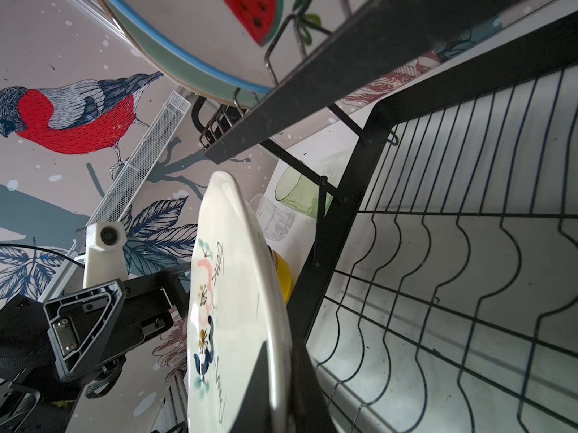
depth at point (1, 333) (centimeters): 24
nearer to lens (point (383, 314) / point (534, 384)): point (534, 384)
camera depth of point (172, 167) (centimeters): 72
range to point (131, 176) (centimeters): 62
point (379, 141) depth (from camera) (centimeters): 38
distance from camera to point (265, 84) (centimeters): 12
est. distance point (534, 384) to point (379, 141) (centimeters): 30
true distance point (383, 314) to point (265, 84) (centimeters): 26
